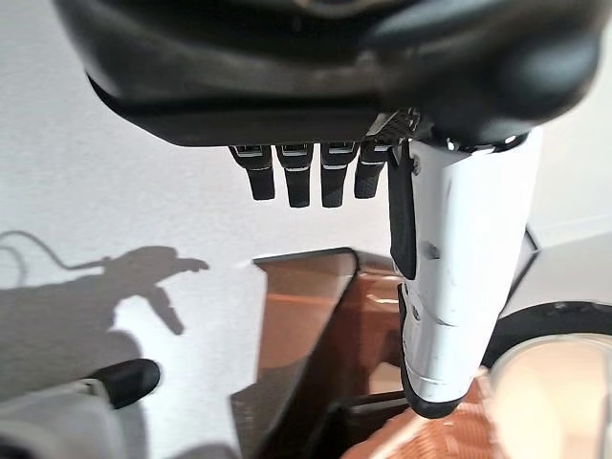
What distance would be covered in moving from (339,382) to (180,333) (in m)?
0.281

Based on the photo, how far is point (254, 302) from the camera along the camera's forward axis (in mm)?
620

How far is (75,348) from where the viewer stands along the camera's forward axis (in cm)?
44.5

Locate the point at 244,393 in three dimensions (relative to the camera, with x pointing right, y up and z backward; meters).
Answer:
(-0.132, -0.308, -0.560)

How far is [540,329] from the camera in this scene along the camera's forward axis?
20.64 inches

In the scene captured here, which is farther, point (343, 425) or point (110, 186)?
point (110, 186)

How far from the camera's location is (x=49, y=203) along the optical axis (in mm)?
478

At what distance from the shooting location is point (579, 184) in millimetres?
1234

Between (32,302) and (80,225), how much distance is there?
0.127 metres

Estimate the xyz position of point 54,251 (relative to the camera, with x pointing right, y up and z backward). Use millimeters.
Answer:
(-398, -40, -465)

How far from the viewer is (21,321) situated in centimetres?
42.4

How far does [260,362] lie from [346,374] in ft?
0.639

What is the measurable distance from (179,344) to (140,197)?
0.268 m

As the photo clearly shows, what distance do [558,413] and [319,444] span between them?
1.153 ft

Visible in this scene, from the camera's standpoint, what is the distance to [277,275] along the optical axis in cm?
66.7

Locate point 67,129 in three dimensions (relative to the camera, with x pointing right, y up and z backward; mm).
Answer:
(-423, 161, -518)

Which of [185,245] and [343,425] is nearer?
[343,425]

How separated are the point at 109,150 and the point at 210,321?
35.6 centimetres

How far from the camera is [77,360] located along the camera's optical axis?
44.3 cm

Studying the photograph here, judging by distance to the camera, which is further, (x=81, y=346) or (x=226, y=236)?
(x=226, y=236)

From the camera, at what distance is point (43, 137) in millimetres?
497
